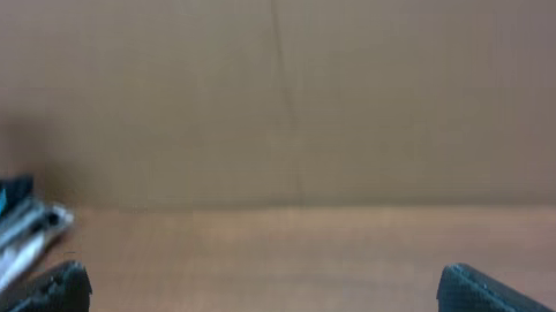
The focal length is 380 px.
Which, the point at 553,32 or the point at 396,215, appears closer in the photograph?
the point at 553,32

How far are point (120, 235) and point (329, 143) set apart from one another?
41.9 centimetres

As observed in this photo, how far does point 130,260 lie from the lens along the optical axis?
2.049 feet

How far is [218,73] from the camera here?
0.592 metres

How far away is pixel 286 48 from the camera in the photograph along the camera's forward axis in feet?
1.835

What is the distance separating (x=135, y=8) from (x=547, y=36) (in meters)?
0.582

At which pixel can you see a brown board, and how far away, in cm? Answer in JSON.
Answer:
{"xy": [278, 67], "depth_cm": 57.5}

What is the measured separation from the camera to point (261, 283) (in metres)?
0.545

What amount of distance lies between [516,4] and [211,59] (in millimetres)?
426

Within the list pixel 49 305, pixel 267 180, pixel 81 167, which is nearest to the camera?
pixel 49 305

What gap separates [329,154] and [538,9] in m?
0.347

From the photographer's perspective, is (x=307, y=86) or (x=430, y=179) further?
(x=430, y=179)

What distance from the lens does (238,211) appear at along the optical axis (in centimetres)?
70.6

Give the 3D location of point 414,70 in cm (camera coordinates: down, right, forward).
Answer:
(-12.5, 19.9, 55.0)

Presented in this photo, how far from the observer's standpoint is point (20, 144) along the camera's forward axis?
2.374ft

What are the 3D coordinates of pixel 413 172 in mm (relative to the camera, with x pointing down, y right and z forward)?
(26, 225, 632)

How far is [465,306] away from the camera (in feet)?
0.281

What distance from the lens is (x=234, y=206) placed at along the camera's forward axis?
28.32 inches
